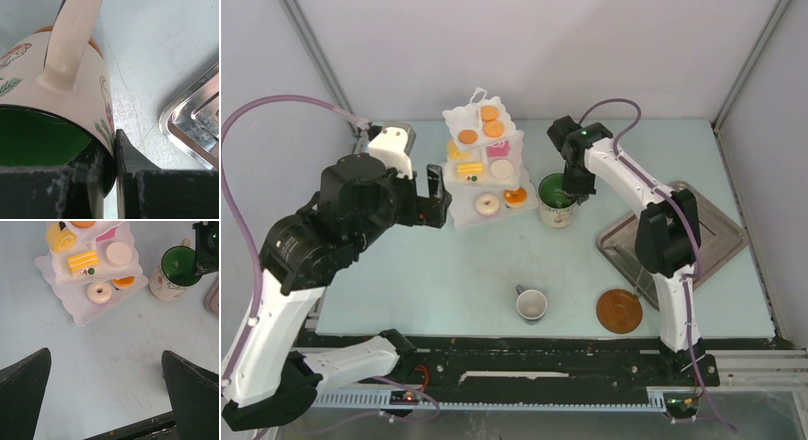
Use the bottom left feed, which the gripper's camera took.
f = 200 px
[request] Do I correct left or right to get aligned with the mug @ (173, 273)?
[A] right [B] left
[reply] A
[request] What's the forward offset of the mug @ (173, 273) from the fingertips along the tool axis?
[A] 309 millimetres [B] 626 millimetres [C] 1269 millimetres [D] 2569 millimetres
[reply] A
